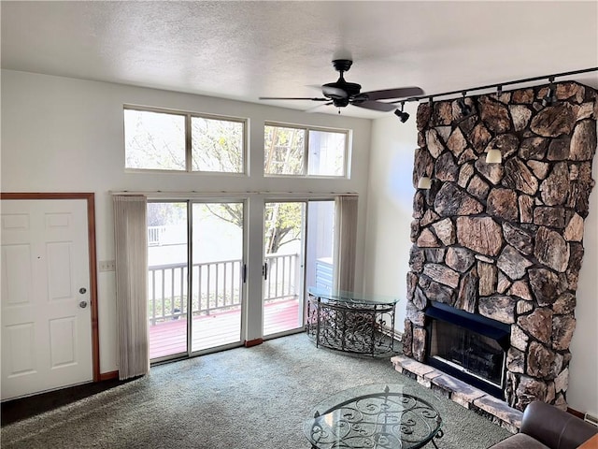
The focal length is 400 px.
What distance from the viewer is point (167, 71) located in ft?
11.3

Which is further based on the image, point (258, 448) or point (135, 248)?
point (135, 248)

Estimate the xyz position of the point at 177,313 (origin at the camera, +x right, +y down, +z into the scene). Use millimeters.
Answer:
(-1532, 1130, 5039)

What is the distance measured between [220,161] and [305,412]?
9.70ft

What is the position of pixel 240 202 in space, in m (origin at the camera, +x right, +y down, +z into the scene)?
(-0.74, -0.28, 5.04)

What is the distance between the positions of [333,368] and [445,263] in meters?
1.79

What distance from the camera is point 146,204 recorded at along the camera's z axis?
429cm

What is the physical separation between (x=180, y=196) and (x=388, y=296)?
9.74 feet

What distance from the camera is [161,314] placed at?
16.5 ft

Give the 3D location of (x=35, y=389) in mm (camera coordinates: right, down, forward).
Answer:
(-2624, 1639, 3957)

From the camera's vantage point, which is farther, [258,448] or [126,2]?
[258,448]

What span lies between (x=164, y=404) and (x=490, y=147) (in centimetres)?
410

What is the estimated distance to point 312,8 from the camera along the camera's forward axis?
2.06 meters

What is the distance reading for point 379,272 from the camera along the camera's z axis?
19.3ft

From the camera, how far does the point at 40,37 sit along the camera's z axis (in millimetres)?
2646

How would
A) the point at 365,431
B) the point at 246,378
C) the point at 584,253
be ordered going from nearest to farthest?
the point at 365,431 → the point at 584,253 → the point at 246,378

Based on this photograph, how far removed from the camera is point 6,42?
276 centimetres

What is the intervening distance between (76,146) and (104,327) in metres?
1.90

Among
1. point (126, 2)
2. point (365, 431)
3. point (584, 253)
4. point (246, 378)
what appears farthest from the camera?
point (246, 378)

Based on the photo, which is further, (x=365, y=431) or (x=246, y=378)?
(x=246, y=378)

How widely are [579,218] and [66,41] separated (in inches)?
173

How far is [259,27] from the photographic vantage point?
235 cm

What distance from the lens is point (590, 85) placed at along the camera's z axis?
343 centimetres
